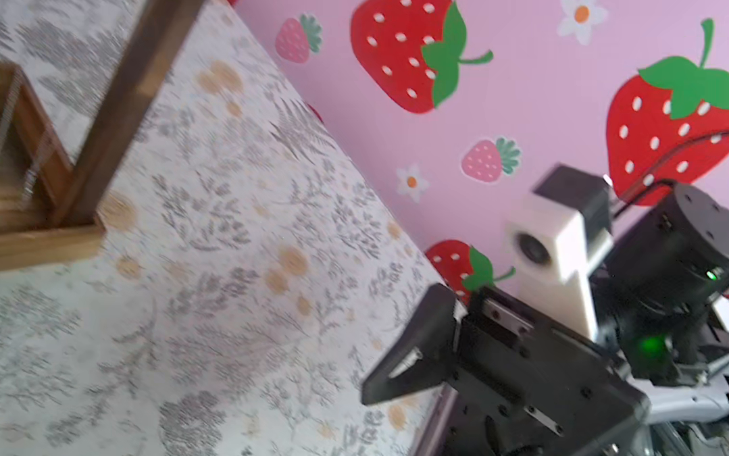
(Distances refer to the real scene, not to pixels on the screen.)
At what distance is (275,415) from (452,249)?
0.468 metres

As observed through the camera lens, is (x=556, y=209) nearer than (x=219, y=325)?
Yes

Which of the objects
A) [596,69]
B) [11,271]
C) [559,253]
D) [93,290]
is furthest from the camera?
[596,69]

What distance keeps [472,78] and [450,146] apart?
103 millimetres

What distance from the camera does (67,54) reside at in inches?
19.80

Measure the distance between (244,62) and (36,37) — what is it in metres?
0.248

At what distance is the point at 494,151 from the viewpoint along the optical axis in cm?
70.7

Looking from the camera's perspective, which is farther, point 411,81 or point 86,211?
point 411,81

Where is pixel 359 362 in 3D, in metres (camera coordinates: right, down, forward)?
(-0.004, 0.145, 0.508)

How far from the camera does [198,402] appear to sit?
38.1cm

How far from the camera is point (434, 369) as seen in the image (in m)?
0.253

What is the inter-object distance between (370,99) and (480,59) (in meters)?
0.188

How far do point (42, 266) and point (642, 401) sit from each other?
41.5 cm

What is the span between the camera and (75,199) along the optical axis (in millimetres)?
360

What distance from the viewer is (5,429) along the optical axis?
0.306 metres

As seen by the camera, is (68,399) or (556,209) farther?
(68,399)

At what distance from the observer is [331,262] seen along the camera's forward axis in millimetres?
570

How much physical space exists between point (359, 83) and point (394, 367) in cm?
60.5

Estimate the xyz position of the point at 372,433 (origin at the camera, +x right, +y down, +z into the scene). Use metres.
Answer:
(0.010, 0.205, 0.465)

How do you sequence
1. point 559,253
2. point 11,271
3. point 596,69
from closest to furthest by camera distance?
1. point 559,253
2. point 11,271
3. point 596,69

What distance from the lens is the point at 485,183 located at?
730mm

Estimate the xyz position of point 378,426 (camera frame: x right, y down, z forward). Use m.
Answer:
(0.017, 0.203, 0.476)

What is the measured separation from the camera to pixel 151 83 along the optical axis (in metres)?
0.295
